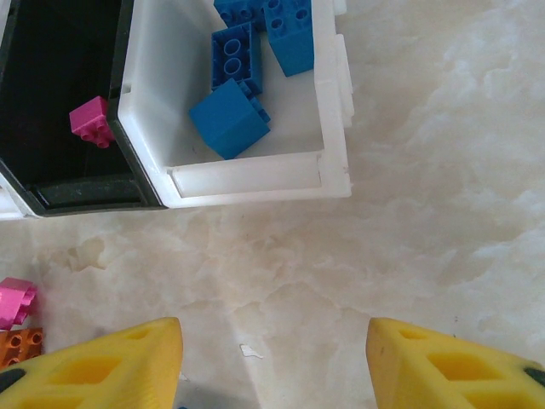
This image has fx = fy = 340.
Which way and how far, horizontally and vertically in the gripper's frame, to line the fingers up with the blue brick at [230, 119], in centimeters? left by 2.7 cm and up by 3.0 cm
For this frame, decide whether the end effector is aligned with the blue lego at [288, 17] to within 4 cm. no
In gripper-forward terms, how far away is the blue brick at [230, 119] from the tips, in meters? 0.148 m
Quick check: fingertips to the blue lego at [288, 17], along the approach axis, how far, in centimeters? 16.9 cm
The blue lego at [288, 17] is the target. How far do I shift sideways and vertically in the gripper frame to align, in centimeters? right by 1.0 cm and up by 8.9 cm
